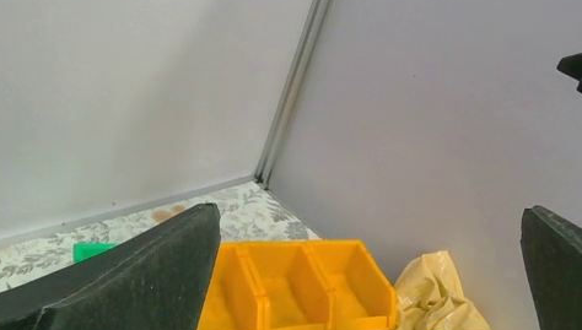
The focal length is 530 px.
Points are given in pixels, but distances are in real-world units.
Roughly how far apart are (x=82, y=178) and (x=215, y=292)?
288 mm

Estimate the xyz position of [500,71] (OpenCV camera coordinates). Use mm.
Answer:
(364, -162, 870)

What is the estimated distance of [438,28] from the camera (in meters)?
0.932

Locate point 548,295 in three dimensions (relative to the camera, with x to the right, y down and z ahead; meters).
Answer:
(0.061, 0.031, 0.118)

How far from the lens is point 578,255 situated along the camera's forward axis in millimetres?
100

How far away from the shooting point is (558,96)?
2.660 ft

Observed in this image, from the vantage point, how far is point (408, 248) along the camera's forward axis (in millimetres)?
1053

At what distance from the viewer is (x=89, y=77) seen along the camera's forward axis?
2.727 feet

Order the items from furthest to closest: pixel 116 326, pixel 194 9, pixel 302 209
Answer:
pixel 302 209
pixel 194 9
pixel 116 326

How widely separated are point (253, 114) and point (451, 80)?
1.405 feet

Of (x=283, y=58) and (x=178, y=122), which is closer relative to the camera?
(x=178, y=122)

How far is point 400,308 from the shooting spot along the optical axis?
0.903 meters

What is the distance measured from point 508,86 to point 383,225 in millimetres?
386

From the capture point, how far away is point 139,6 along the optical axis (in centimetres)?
82.0

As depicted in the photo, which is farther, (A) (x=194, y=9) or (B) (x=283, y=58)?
(B) (x=283, y=58)

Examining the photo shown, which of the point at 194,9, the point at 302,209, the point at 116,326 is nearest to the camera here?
the point at 116,326

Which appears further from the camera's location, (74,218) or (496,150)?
(74,218)

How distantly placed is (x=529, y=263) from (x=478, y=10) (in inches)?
33.26

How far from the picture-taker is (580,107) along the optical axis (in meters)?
0.790

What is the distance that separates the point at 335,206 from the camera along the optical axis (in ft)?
3.795

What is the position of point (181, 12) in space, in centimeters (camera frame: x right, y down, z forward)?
(-17.3, -24.6, 88.0)

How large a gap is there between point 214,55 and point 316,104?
264 millimetres

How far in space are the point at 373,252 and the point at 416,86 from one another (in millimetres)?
363
